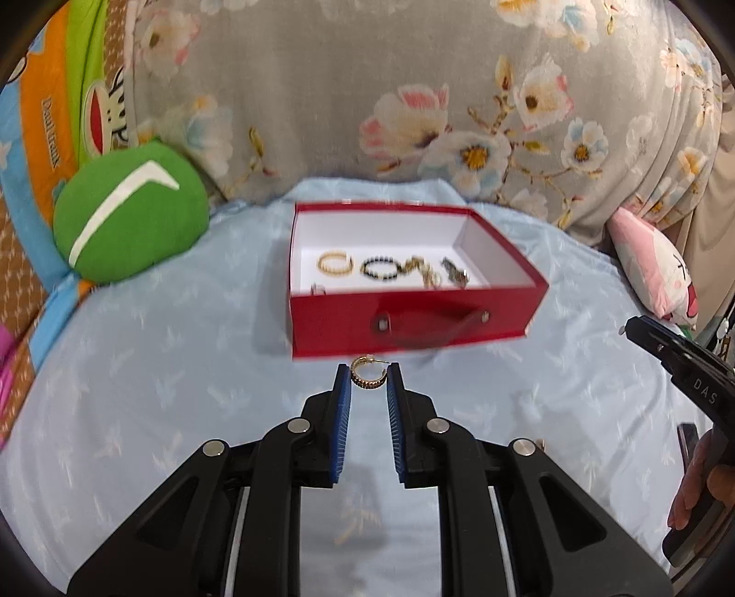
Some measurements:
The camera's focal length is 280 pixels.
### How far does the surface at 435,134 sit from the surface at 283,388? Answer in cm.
54.8 cm

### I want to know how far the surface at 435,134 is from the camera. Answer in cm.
51.2 cm

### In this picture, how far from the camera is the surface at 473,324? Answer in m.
0.329 m

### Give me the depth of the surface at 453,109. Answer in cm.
46.5 cm

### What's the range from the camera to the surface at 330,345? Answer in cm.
31.0 cm

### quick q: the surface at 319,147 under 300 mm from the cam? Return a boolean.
False

